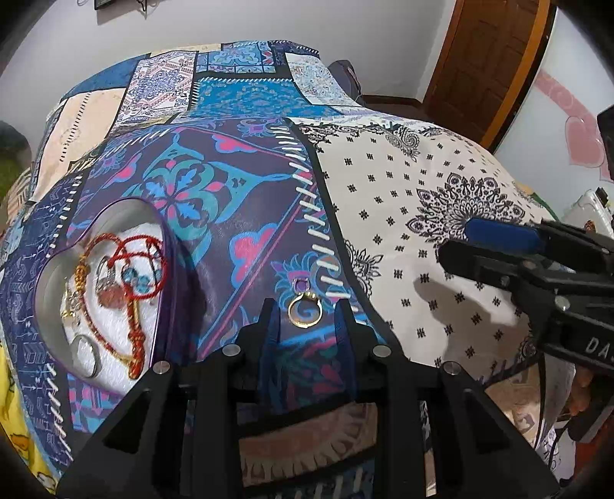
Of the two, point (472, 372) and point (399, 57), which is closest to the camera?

point (472, 372)

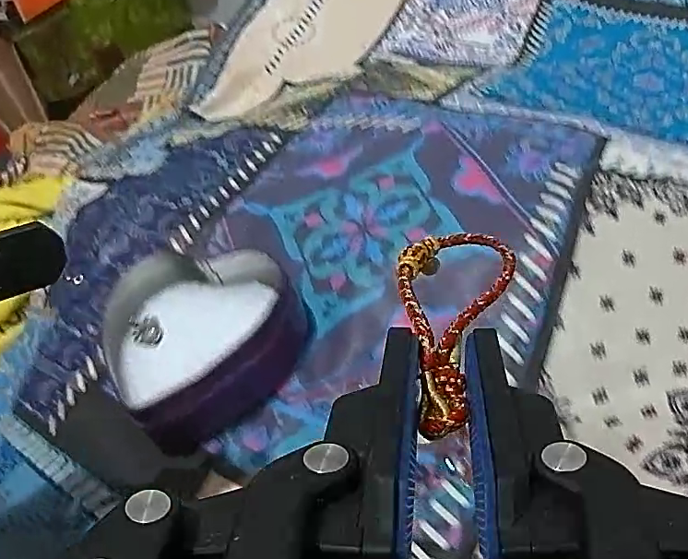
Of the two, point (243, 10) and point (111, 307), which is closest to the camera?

point (111, 307)

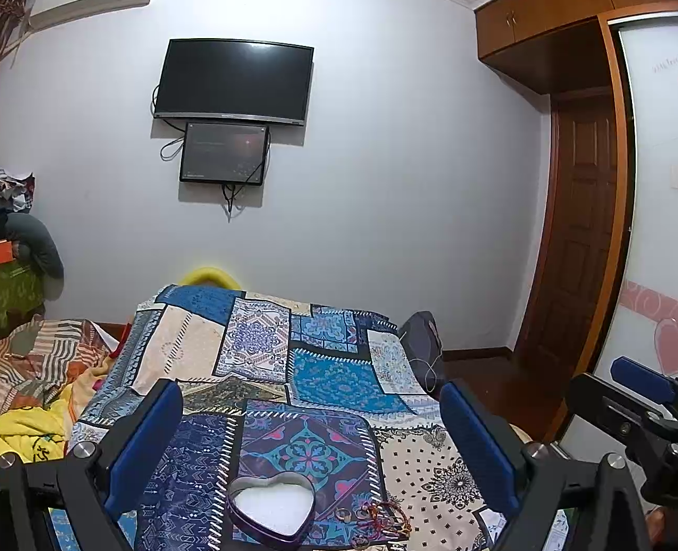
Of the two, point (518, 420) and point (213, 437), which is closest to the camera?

point (213, 437)

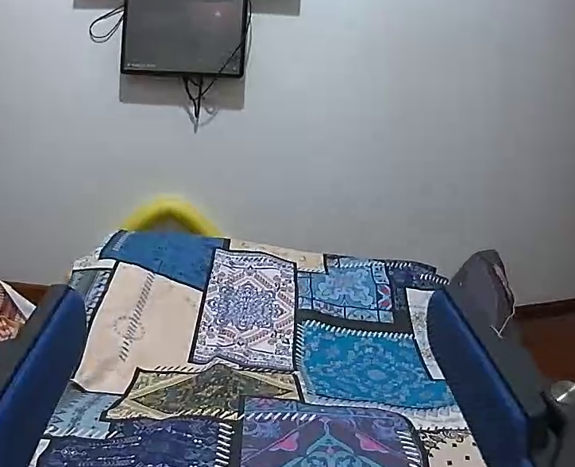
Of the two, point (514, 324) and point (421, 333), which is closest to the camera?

point (421, 333)

